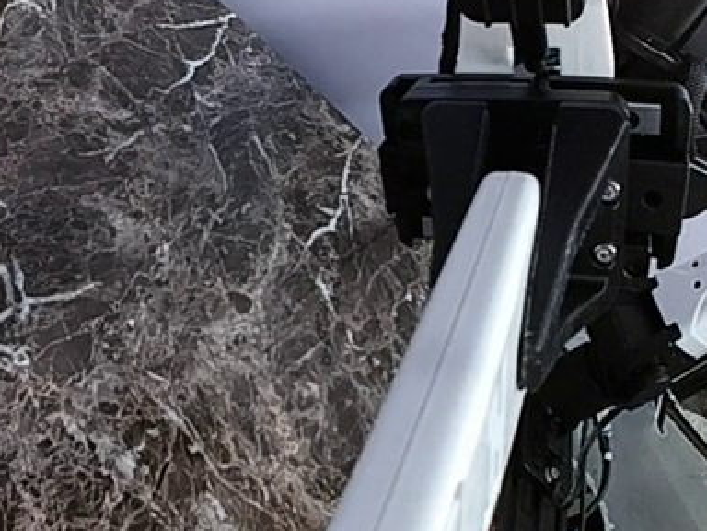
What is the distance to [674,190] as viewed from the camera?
181 mm

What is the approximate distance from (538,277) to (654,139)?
0.255ft

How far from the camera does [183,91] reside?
45.2cm

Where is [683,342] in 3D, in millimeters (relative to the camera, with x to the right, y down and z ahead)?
(253, 59, 438)

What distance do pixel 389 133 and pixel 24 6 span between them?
1.084 feet

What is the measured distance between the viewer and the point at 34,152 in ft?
1.069

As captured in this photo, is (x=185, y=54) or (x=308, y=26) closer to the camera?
(x=185, y=54)

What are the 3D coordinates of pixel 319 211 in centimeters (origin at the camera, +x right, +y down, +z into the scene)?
(-2.6, -4.2, 48.8)

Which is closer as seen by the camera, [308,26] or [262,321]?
[262,321]

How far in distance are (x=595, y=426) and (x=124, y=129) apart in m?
0.492

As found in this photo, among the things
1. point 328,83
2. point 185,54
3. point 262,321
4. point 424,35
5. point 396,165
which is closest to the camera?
point 396,165

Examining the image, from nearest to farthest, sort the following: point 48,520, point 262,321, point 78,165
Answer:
point 48,520
point 78,165
point 262,321

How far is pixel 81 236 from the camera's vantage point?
12.61 inches

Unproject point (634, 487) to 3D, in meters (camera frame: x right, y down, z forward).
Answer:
(0.297, 0.236, 0.598)

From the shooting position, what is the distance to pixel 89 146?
0.358 meters

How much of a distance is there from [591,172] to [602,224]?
0.024 m

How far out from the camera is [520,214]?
14.1 centimetres

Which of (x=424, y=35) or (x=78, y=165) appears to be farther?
(x=424, y=35)

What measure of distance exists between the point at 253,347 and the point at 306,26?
16.36 inches

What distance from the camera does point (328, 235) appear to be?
48.0 centimetres

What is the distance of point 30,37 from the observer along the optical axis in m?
0.367

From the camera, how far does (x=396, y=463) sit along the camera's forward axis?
0.087 metres

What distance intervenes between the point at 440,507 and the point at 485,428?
0.065ft
